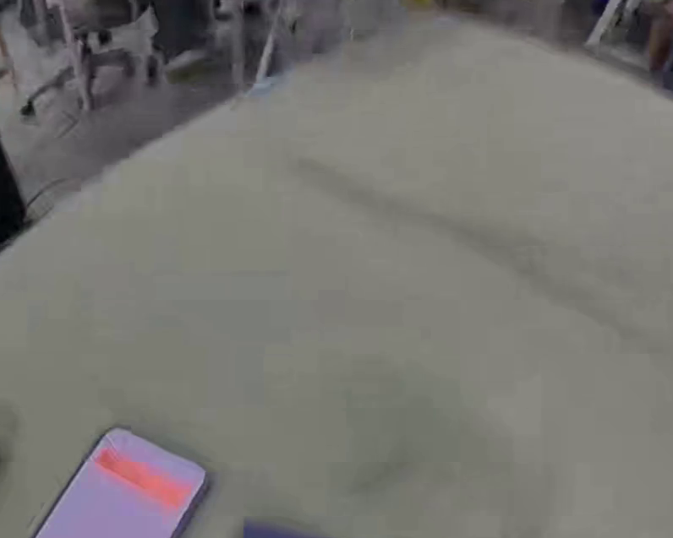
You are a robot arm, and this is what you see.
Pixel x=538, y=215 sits 468 millimetres from the camera.
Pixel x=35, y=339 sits 332 millimetres from the camera.
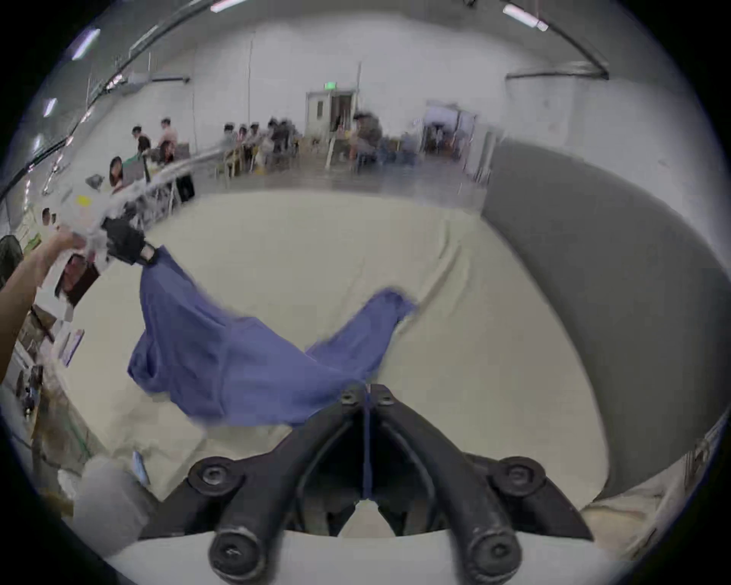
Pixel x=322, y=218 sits 1092 millimetres from the camera.
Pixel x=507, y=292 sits 703 millimetres from the camera.
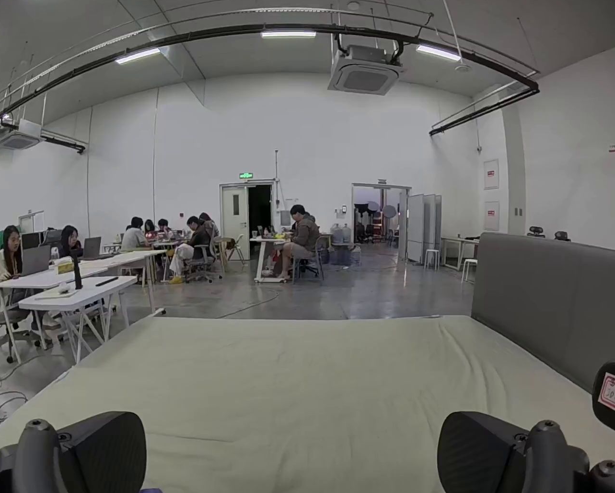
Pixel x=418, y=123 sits 6937 millimetres from the camera.
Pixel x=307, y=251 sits 4339 millimetres from the camera.
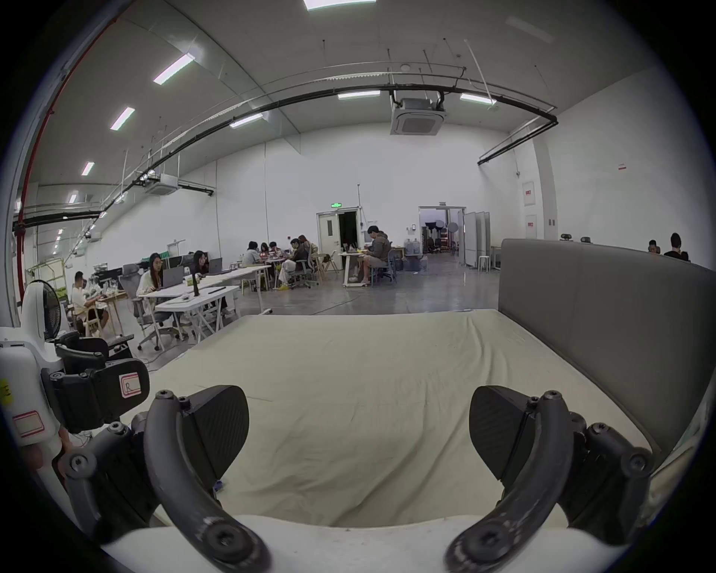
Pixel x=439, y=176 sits 6163 millimetres from the camera.
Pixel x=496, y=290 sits 3571 millimetres from the camera.
